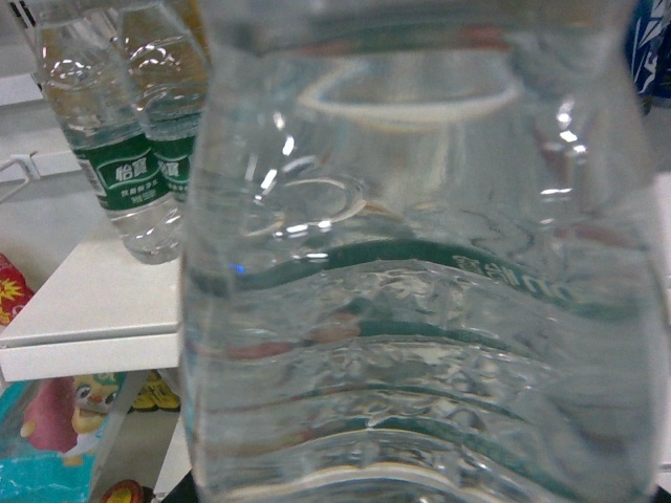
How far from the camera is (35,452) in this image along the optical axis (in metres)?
0.478

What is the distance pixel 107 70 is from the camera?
0.296m

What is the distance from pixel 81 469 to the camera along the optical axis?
0.463m

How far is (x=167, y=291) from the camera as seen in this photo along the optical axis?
1.155 feet

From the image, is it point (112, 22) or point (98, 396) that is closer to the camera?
point (112, 22)

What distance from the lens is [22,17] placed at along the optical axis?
0.498 metres

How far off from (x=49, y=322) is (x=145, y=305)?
81 millimetres

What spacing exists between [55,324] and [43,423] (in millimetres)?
248

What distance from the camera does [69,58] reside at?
0.933 feet

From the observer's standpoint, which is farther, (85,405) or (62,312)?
(85,405)

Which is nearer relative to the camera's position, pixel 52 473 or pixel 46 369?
pixel 46 369

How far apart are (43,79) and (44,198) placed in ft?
1.427

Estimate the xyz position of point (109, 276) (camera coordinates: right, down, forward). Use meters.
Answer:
(-0.214, 0.013, 0.385)

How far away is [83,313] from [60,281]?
0.071m

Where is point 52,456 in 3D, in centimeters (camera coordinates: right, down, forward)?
(-32.8, 22.1, 47.3)

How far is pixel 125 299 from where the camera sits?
353mm

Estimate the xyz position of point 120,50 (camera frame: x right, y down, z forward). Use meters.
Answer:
(-0.151, -0.145, 0.283)

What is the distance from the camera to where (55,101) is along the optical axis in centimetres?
29.6

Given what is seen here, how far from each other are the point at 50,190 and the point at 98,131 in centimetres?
41.8

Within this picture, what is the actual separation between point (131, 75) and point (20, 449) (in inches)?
18.04

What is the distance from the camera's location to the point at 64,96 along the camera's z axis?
29.4 centimetres
